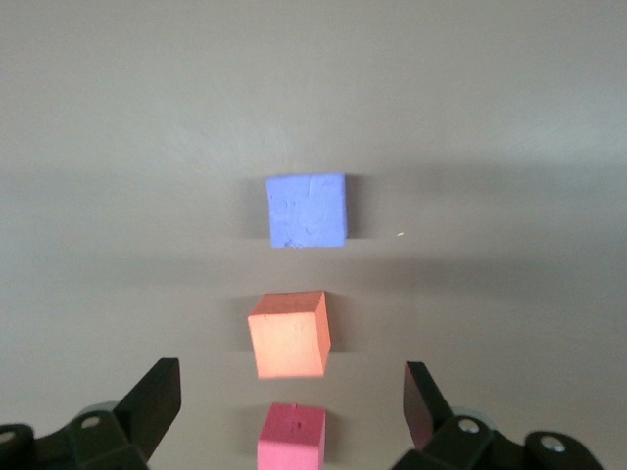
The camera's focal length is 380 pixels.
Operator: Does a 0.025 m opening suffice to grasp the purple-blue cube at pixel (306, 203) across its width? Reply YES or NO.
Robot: NO
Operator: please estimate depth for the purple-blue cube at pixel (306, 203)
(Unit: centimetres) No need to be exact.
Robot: Around 31 cm
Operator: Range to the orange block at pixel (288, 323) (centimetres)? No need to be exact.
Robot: Around 34 cm
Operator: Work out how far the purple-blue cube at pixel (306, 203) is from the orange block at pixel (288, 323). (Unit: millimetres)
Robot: Around 109 mm
